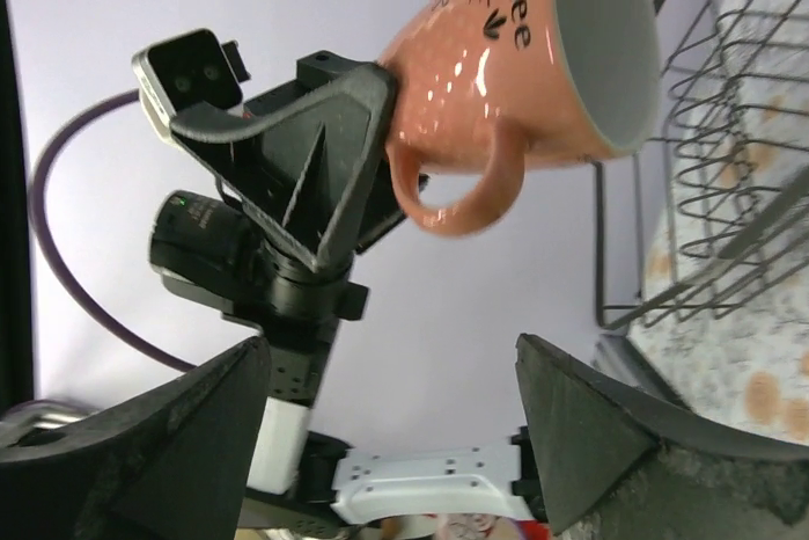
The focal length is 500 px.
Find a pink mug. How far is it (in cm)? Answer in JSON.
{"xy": [529, 74], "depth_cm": 12.1}
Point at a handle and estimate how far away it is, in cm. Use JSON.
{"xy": [454, 220], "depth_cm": 13.1}
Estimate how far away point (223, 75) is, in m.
0.269
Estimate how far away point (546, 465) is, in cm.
12.0
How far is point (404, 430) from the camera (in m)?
0.821
